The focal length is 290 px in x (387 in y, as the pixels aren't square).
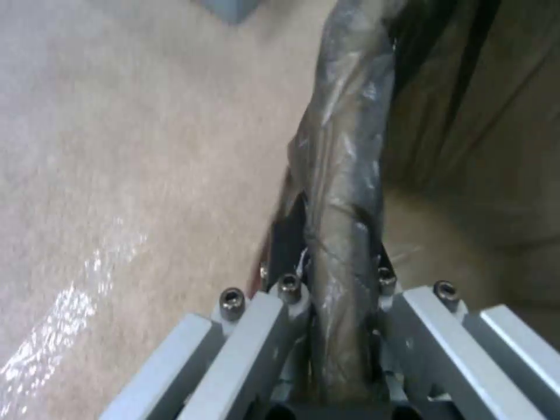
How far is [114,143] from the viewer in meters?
0.399

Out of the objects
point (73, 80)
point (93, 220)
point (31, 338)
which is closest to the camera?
point (31, 338)

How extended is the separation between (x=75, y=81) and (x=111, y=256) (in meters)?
0.240

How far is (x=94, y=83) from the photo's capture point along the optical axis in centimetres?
43.6

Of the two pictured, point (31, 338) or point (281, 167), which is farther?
point (281, 167)

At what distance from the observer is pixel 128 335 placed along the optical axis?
12.14 inches

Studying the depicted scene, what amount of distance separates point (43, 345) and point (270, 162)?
304 mm

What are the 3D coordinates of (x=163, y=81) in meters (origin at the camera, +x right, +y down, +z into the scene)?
(-0.185, -0.156, 0.448)

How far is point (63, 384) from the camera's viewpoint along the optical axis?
0.284 meters

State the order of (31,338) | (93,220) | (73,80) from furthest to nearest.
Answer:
1. (73,80)
2. (93,220)
3. (31,338)

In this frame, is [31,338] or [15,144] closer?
[31,338]

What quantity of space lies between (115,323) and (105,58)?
329mm

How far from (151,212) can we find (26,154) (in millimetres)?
182

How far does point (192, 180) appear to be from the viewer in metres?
0.390

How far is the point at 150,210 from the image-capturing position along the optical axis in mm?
367

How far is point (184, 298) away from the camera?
32.9 cm

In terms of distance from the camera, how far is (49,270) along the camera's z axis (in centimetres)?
32.4

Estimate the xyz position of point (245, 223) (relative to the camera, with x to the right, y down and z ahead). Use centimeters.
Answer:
(-4.6, 0.9, 37.3)

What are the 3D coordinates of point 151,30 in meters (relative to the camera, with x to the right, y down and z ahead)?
(-0.223, -0.235, 0.486)

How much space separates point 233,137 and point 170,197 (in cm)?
11.1

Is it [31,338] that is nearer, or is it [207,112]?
[31,338]

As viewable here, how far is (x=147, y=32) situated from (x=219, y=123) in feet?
0.640

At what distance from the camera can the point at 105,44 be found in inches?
18.40
